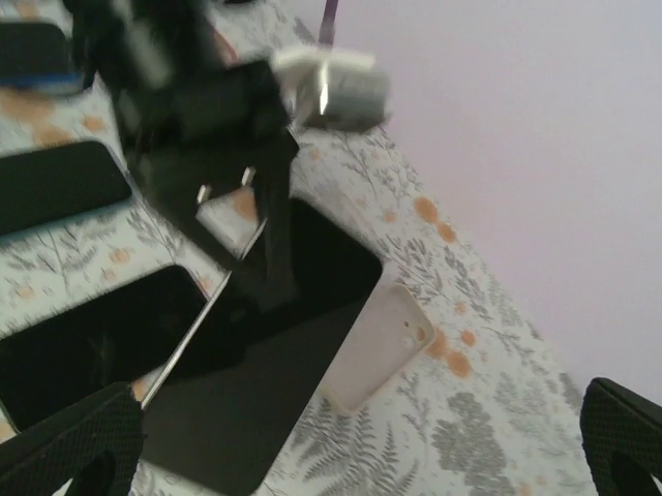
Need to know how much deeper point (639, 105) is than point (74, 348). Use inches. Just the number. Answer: 3.2
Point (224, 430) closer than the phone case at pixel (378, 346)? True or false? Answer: True
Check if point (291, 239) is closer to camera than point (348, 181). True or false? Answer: True
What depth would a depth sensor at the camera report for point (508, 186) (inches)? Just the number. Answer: 20.6
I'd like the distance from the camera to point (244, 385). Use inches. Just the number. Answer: 8.7
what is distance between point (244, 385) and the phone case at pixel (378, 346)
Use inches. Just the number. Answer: 9.5
